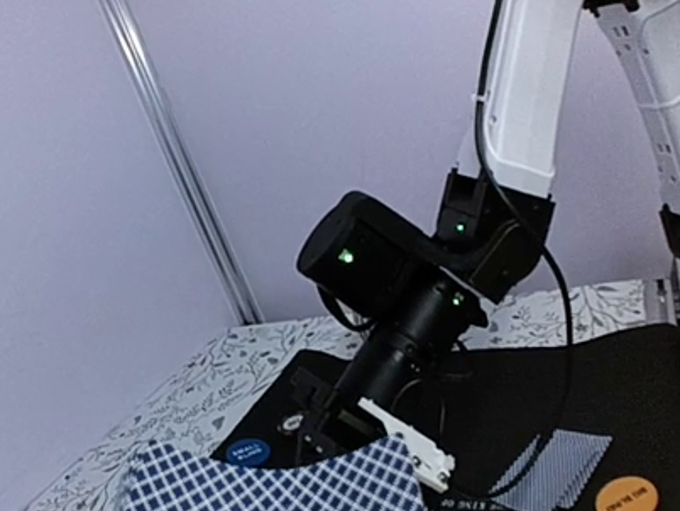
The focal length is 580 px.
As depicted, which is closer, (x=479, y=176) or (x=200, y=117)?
(x=479, y=176)

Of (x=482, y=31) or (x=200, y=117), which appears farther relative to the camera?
(x=200, y=117)

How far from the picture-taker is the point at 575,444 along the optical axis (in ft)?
1.464

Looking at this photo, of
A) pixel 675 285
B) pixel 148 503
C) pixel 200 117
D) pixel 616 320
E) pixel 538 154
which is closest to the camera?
pixel 148 503

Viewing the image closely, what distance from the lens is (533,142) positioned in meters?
0.378

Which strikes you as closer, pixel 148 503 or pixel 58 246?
pixel 148 503

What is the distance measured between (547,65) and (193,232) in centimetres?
75.2

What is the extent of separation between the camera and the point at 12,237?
69.3cm

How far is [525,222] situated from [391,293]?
0.102 meters

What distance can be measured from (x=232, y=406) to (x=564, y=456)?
44.0 centimetres

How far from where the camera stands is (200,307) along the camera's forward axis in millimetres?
984

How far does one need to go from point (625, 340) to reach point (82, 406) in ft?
2.311

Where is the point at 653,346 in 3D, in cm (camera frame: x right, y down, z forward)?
(31.9, 8.4, 52.1)

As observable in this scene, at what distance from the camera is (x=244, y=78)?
873 mm

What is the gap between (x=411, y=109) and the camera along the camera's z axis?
0.779m

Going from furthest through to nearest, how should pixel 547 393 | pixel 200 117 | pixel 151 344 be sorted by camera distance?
pixel 200 117
pixel 151 344
pixel 547 393

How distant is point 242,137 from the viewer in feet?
3.021

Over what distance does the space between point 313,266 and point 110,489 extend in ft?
1.492

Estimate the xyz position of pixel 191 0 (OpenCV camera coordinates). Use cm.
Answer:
(-22.7, -41.4, 84.8)

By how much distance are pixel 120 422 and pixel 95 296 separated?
7.61 inches

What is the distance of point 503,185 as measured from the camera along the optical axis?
0.373m

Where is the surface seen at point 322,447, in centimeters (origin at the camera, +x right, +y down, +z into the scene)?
(-1.0, 12.8, 37.0)

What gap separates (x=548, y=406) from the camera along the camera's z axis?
51.2 centimetres
